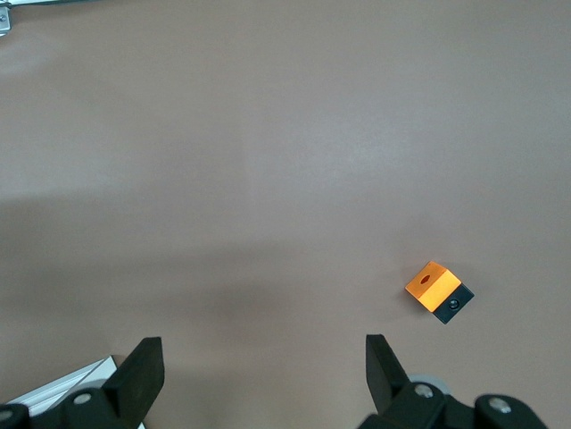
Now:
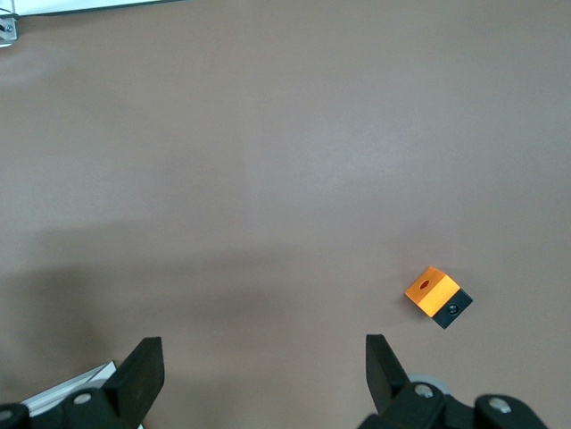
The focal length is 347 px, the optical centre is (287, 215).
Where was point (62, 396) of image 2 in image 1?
[59, 392]
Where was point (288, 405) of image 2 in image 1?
[287, 401]
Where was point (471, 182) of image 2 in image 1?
[473, 176]
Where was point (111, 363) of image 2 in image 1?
[109, 358]
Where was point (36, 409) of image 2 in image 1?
[32, 406]
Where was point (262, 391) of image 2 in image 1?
[261, 386]
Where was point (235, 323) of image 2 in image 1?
[233, 319]
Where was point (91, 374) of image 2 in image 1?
[89, 368]
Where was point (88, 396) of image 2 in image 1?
on the gripper
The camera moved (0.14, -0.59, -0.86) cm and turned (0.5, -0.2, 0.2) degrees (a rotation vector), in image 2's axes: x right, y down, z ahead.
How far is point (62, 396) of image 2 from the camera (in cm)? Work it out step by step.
Same point in image 1: (59, 392)
Lens distortion: small
Corrected for the turn = (59, 392) rotated by (-0.5, 0.2, -0.2) degrees = (60, 396)
Parallax in x = 60 − 62 = -2 px, too small to triangulate
Depth by eye ≈ 63.7 cm
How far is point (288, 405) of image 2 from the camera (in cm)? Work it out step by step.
Same point in image 1: (287, 401)
Lens distortion: small
Corrected for the turn = (287, 401) rotated by (-0.5, 0.2, -0.2) degrees = (289, 405)
Parallax in x = 289 − 288 = 1 px, too small to triangulate
Depth by eye ≈ 67.3 cm
